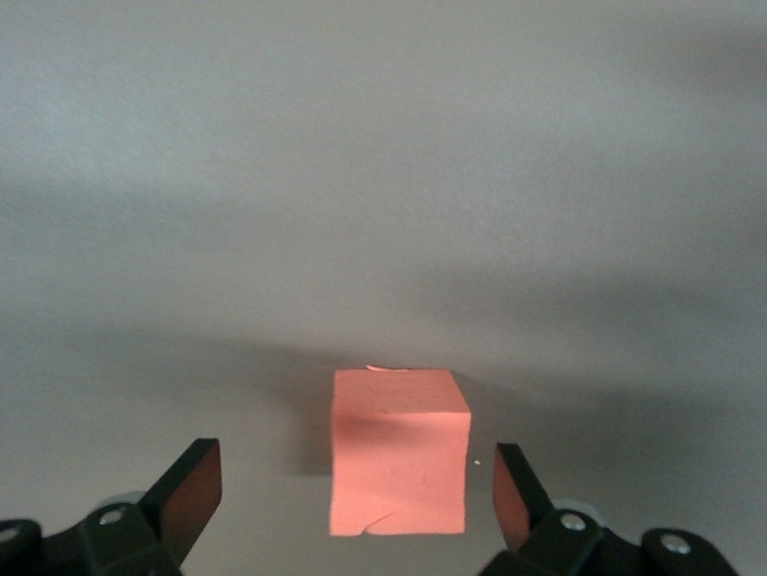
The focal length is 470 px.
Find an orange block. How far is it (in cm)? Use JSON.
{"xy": [400, 420], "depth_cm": 19.6}
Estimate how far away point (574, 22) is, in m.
0.230
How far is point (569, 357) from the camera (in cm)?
25.8
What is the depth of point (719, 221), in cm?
25.1
